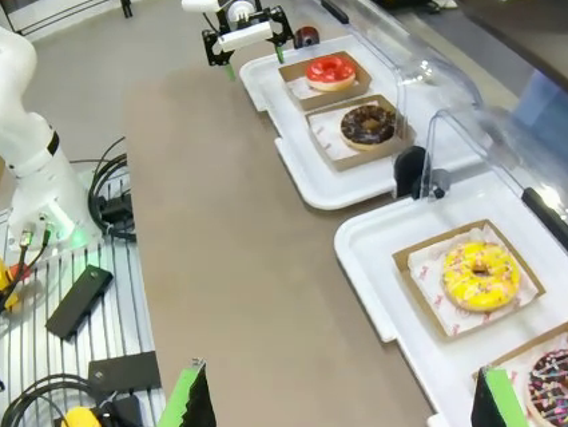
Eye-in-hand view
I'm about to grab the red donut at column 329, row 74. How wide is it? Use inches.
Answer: 3.5 in
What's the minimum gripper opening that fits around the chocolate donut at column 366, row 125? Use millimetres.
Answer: 89 mm
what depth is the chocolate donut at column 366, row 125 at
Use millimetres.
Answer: 751 mm
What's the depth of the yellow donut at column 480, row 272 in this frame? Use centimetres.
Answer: 55.1 cm
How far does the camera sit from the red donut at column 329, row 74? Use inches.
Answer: 33.6 in
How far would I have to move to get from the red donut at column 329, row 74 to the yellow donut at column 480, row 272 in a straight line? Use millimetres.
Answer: 487 mm
